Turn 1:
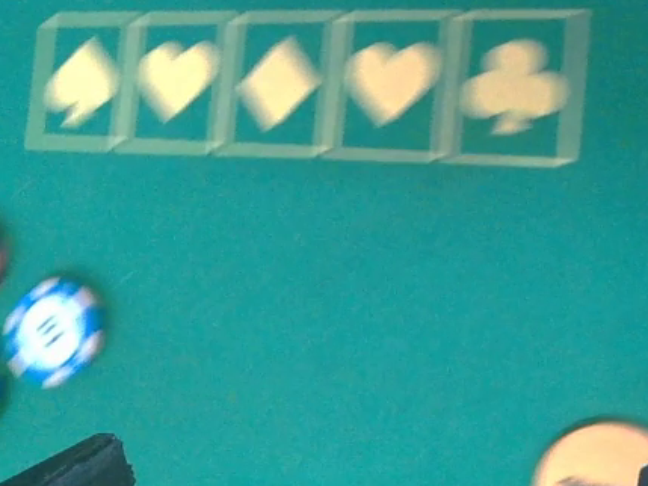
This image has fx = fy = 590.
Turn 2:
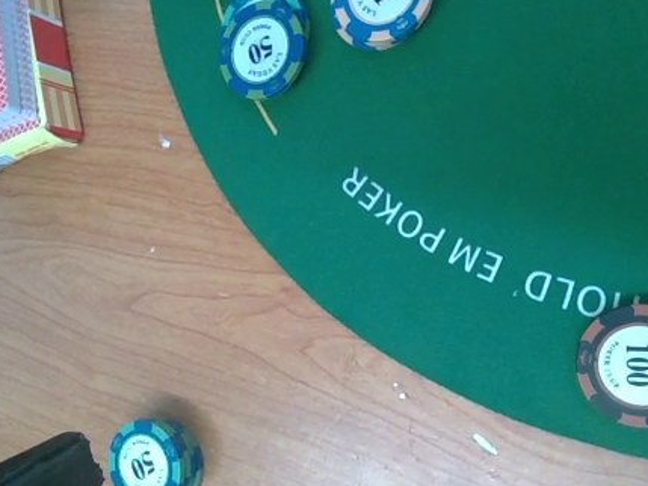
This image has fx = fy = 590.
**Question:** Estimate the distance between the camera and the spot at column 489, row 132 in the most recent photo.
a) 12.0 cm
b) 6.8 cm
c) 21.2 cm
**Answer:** c

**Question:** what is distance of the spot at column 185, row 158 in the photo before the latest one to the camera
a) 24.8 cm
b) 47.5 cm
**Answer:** a

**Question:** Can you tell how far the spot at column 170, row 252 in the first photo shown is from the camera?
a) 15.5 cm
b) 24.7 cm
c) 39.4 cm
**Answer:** b

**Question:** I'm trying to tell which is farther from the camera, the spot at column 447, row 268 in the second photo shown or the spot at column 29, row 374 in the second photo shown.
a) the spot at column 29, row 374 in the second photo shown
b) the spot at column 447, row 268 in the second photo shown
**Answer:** a

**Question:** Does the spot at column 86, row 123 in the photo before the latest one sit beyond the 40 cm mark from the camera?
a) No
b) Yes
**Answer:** a

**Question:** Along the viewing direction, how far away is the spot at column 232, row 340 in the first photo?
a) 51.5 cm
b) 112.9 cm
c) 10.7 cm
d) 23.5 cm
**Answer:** d

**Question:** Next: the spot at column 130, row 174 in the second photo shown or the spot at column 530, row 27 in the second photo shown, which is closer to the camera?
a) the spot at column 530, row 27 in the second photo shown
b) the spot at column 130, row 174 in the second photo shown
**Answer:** a

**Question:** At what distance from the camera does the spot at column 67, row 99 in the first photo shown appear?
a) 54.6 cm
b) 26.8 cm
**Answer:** b

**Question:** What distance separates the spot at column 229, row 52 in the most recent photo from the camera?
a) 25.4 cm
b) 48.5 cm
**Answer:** a

